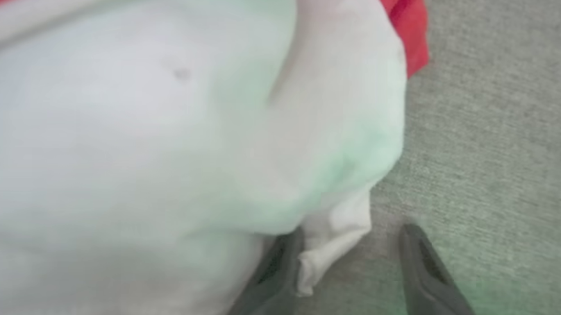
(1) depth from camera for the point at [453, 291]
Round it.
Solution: Estimated at 3 in.
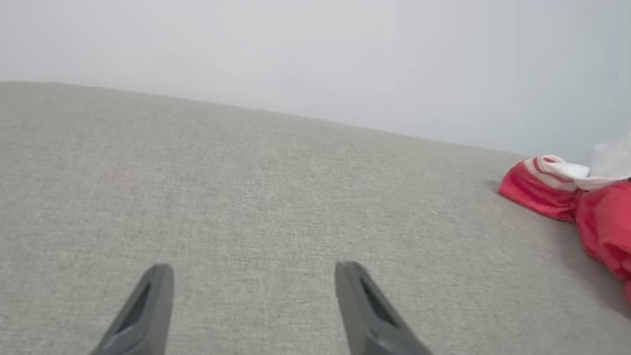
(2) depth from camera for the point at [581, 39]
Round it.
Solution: Estimated at 24 in.
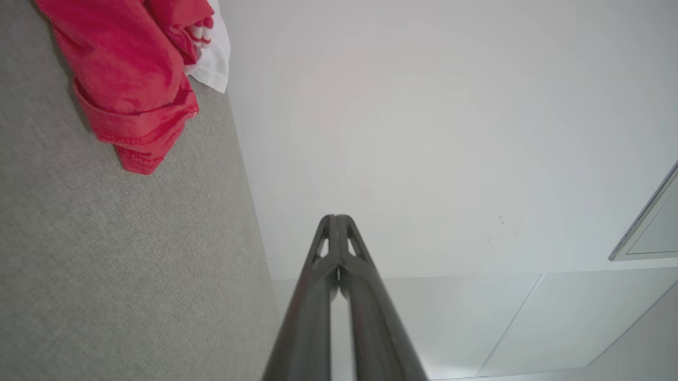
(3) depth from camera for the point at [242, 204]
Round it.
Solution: Estimated at 15 in.
